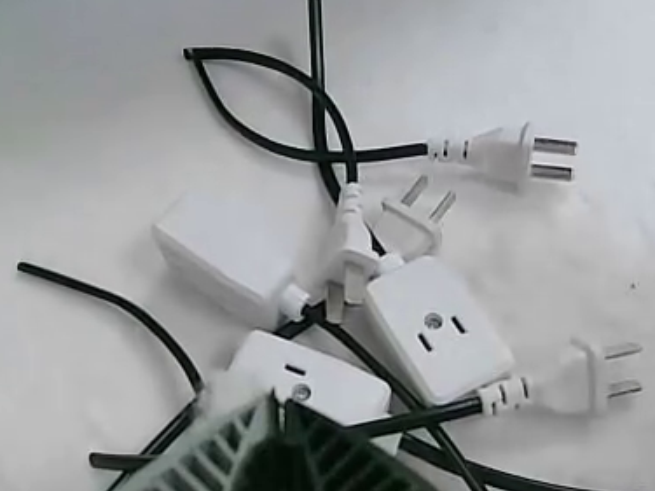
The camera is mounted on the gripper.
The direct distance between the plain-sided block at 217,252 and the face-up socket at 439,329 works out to 0.070 metres.
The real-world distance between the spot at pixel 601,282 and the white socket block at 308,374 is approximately 0.095 metres.
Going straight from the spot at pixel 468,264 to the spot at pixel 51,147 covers 0.151 metres.
